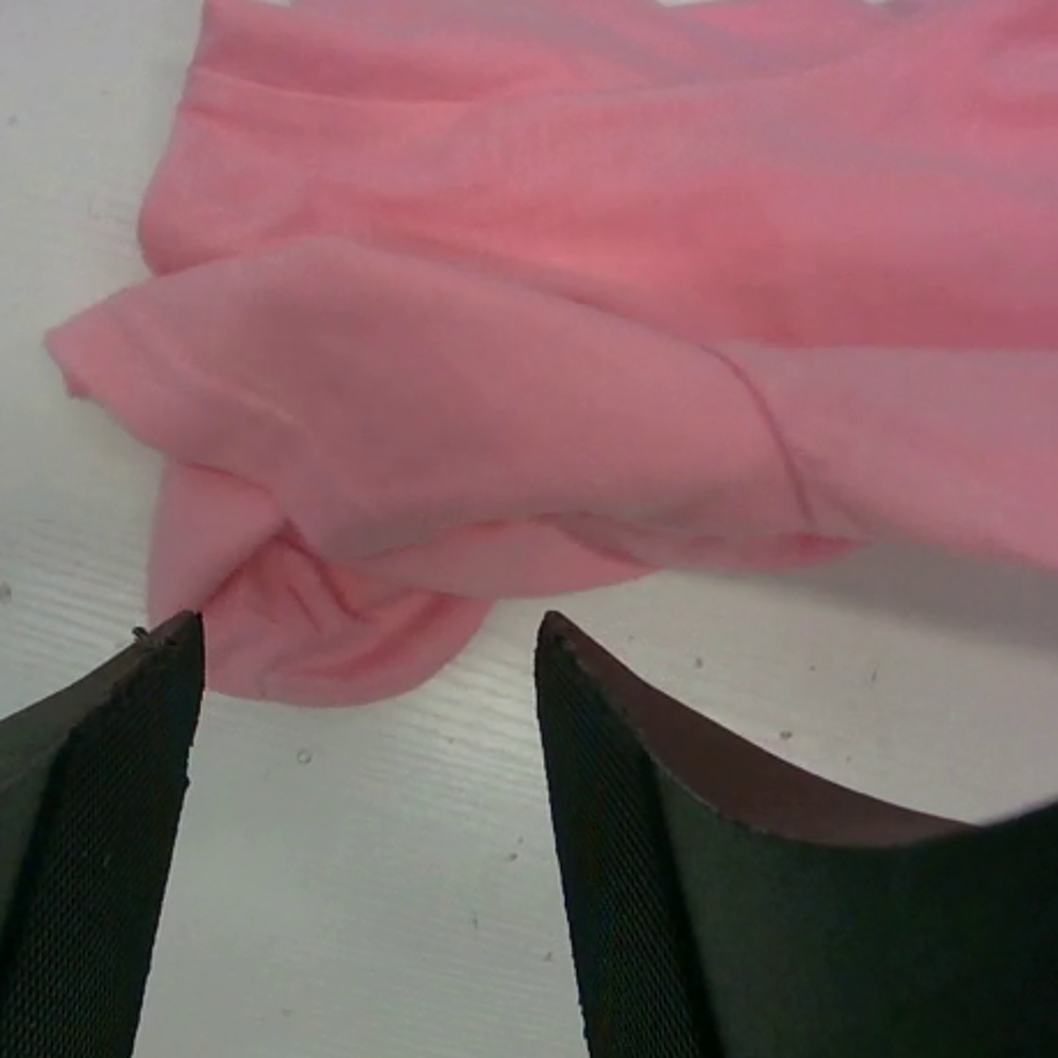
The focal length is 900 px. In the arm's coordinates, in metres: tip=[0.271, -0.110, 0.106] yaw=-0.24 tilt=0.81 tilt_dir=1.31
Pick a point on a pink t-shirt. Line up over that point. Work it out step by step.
Pink t-shirt: pixel (579, 388)
Going straight down, the gripper lands at: (366, 619)
Error right in the picture ≈ 0.045 m
Error up in the picture ≈ 0.053 m
Picture right, in the arm's axes = (cos(yaw), sin(yaw)) = (cos(-0.24), sin(-0.24)) = (0.971, -0.238)
Picture up, in the arm's axes = (-sin(yaw), cos(yaw)) = (0.238, 0.971)
Move = error right · picture right + error up · picture up = 0.045 · (0.971, -0.238) + 0.053 · (0.238, 0.971) = (0.056, 0.041) m
Target = tip + move = (0.271, -0.110) + (0.056, 0.041) = (0.327, -0.069) m
Distance to move = √(0.056² + 0.041²) = 0.069 m
Lined up already (within 0.02 m)? 0.069 ≥ 0.02, so no
